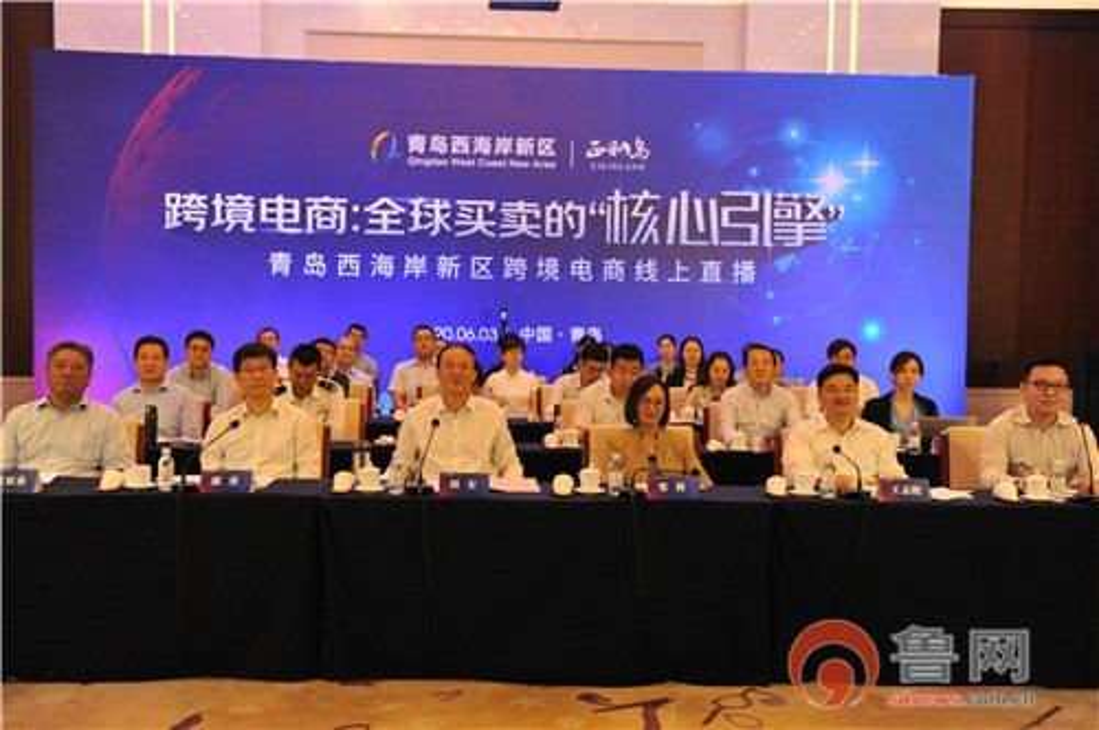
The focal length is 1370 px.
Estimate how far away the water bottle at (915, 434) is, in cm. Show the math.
Edge pixels: (916, 420), (915, 451)
Real size ≈ 17.1 cm
Size in pixels = √((916 − 915)² + (451 − 420)²) = 31 px
Distance from the camera = focal length × real size / size in pixels = 1370 × 17.1 / 31 = 755.7 cm
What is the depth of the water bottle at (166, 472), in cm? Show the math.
Edge pixels: (168, 447), (164, 491)
Real size ≈ 18.0 cm
Size in pixels = √((168 − 164)² + (491 − 447)²) = 44 px
Distance from the camera = focal length × real size / size in pixels = 1370 × 18.0 / 44 = 560.5 cm
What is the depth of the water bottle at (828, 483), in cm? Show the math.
Edge pixels: (827, 465), (827, 498)
Real size ≈ 13.5 cm
Size in pixels = 498 − 465 = 33 px
Distance from the camera = focal length × real size / size in pixels = 1370 × 13.5 / 33 = 560.5 cm
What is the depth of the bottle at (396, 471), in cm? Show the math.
Edge pixels: (399, 456), (391, 494)
Real size ≈ 15.9 cm
Size in pixels = √((399 − 391)² + (494 − 456)²) = 39 px
Distance from the camera = focal length × real size / size in pixels = 1370 × 15.9 / 39 = 558.5 cm
